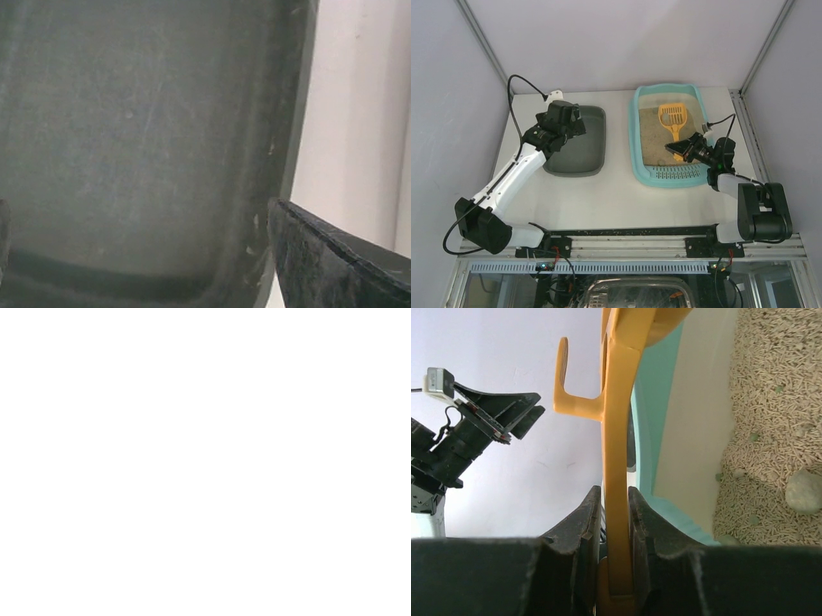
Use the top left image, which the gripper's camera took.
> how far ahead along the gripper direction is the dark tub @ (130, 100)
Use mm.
Approx. 200 millimeters
